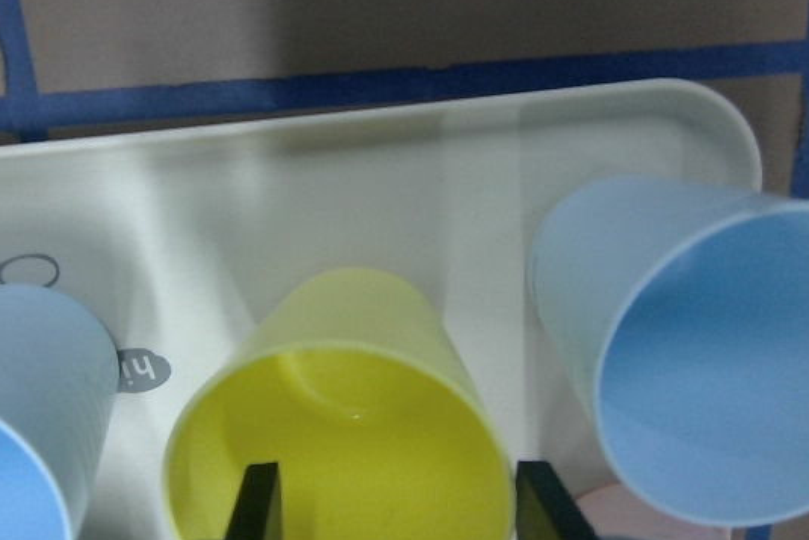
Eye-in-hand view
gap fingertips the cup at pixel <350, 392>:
6.6 centimeters
